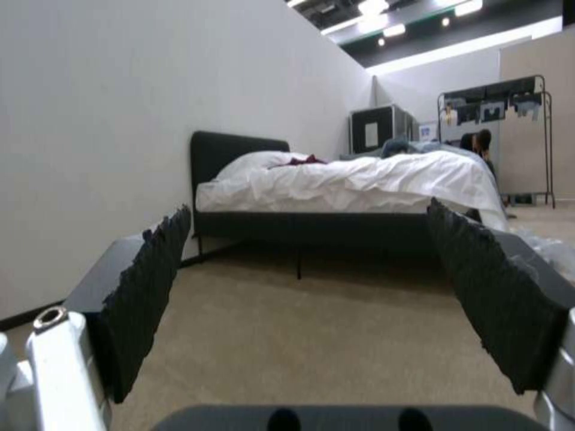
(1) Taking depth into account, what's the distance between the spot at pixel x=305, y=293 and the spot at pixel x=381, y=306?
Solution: 43.5cm
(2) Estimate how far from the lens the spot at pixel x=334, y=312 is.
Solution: 144.8cm
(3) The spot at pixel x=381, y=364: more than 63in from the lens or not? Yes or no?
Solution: no
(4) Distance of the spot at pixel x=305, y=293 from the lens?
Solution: 170.0cm
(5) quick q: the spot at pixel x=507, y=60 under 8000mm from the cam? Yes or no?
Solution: yes
